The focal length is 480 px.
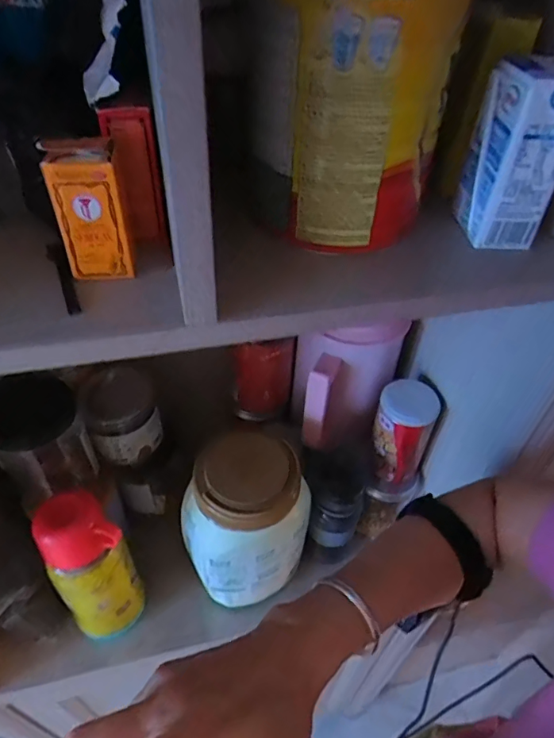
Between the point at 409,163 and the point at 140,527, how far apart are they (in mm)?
584

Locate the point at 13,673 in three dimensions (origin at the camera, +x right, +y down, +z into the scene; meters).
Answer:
(-0.299, 0.345, 0.548)

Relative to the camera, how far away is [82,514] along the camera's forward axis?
45.5 centimetres

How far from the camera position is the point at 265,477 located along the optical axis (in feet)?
1.597

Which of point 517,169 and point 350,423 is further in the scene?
point 350,423

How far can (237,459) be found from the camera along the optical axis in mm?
492

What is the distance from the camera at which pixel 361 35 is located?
0.244 m

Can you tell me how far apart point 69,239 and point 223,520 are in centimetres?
29.8

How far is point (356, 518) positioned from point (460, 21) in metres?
0.473

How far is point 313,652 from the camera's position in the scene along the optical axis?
0.276m

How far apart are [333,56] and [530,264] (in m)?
0.188

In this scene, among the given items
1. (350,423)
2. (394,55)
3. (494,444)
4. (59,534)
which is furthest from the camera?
(350,423)

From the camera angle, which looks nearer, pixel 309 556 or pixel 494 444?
pixel 494 444

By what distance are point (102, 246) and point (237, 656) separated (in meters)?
0.247

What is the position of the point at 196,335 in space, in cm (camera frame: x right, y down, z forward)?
(-4.6, -1.9, 27.8)

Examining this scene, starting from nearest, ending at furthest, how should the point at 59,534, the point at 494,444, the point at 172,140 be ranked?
the point at 172,140
the point at 59,534
the point at 494,444

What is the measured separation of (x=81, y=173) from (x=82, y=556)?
35.7 centimetres

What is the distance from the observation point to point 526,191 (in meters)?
0.313

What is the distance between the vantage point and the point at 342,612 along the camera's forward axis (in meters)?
0.300

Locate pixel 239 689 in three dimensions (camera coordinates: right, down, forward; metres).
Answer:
(-0.019, 0.160, 0.241)

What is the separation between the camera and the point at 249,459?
1.621ft

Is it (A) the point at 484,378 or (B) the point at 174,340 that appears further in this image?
(A) the point at 484,378

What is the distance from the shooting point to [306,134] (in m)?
0.283
